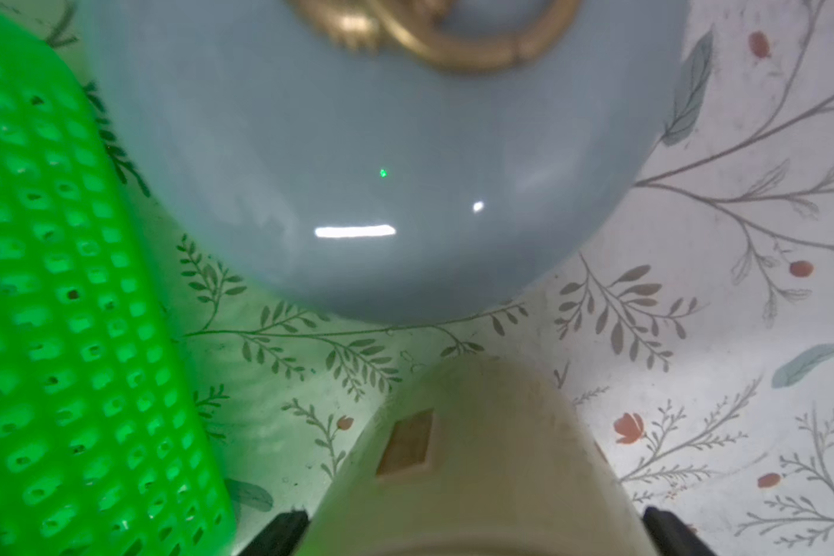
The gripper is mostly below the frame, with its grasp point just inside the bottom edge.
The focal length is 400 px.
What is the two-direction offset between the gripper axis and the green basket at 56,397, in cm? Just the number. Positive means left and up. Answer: (9.9, 3.0)
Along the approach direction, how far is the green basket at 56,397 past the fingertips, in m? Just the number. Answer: 0.012
